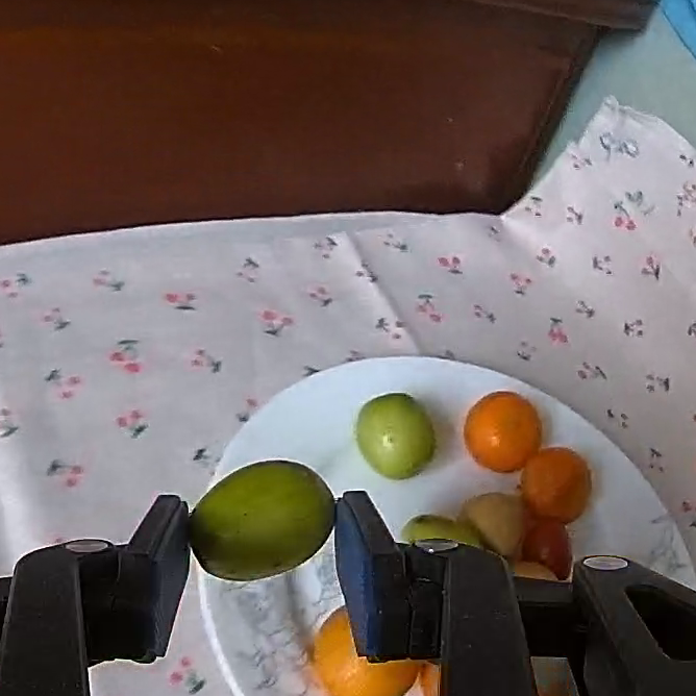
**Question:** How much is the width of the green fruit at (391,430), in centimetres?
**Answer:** 2.9

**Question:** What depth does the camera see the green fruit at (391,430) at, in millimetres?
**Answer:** 285

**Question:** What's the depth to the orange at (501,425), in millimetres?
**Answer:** 300

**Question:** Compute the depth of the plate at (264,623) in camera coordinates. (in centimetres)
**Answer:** 23.7

